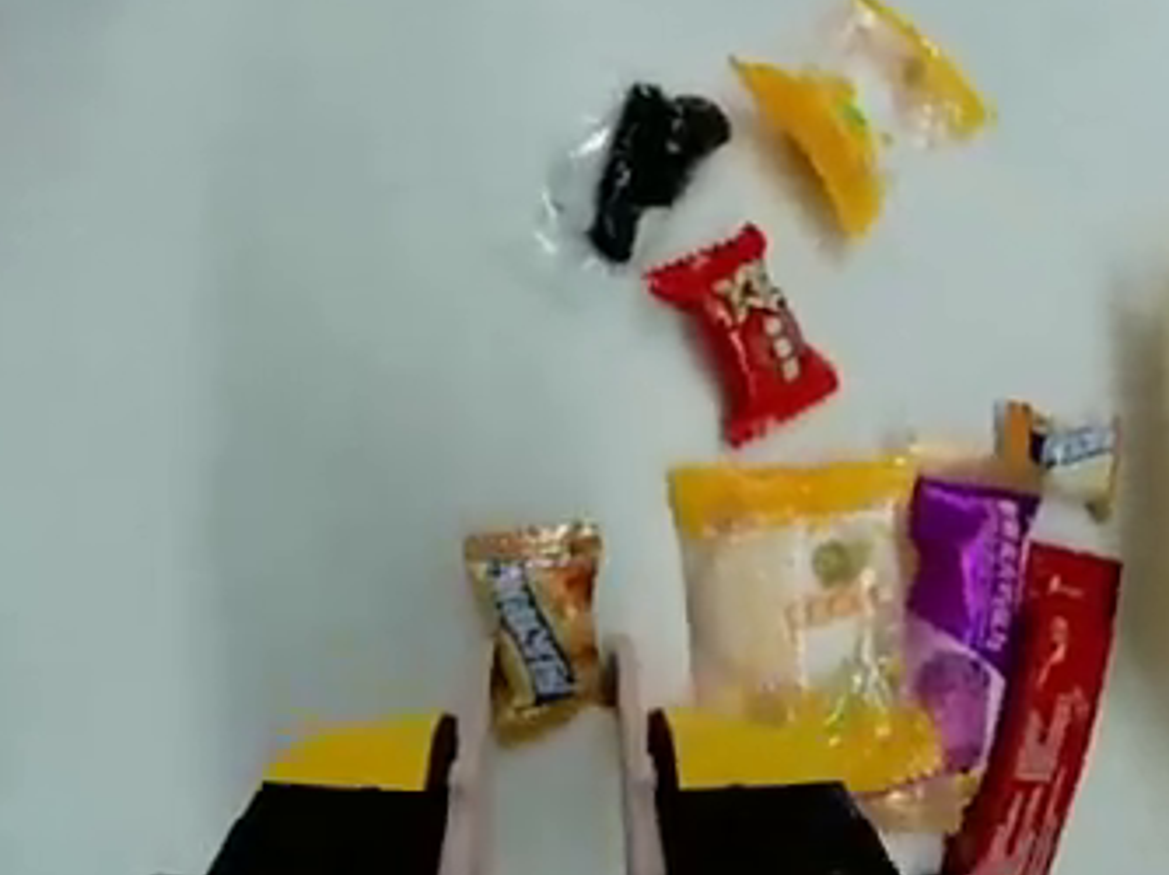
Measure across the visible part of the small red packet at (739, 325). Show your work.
True span ≈ 4.3 cm
Edges: (699, 249), (790, 422)
Span in the image = √((790 - 699)² + (422 - 249)²) = 195 px
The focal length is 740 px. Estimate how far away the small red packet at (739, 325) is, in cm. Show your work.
Depth = focal length · true span / span in the image = 740 · 4.3 / 195 = 16.3 cm
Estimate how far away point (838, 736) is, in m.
0.124
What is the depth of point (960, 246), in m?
0.175
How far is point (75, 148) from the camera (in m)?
0.183
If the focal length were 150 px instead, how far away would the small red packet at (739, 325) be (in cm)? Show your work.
Depth = focal length · true span / span in the image = 150 · 4.3 / 195 = 3.3 cm
